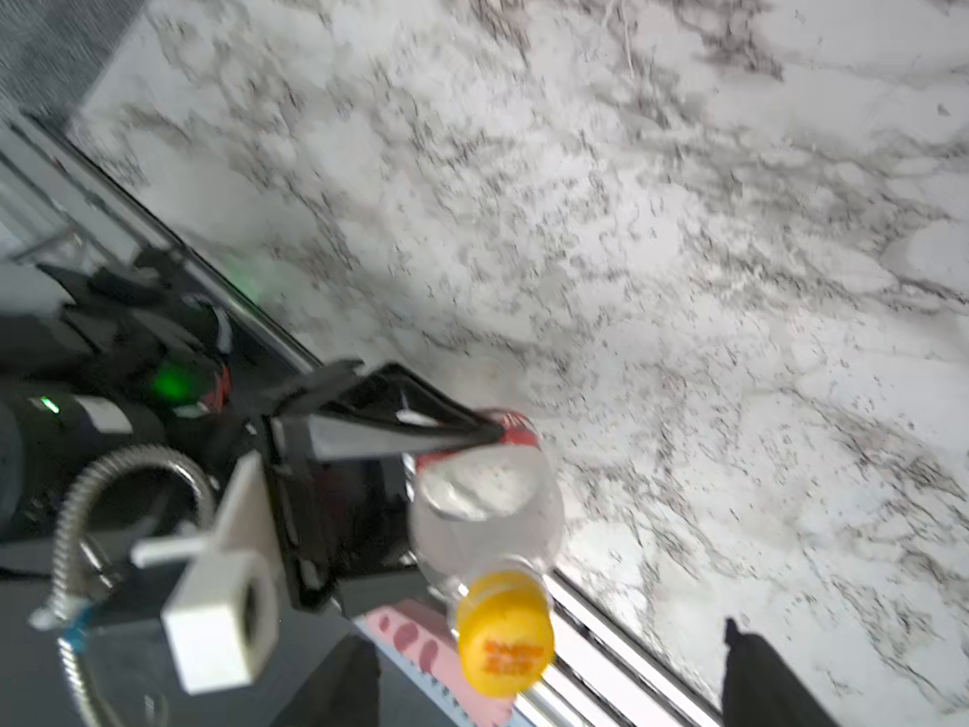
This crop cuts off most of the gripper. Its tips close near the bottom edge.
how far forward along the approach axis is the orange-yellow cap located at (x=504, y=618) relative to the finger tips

6.7 cm.

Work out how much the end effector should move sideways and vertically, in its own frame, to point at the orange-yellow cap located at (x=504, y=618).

Left 1.9 cm; down 6.8 cm.

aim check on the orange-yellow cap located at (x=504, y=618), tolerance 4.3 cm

Nope.

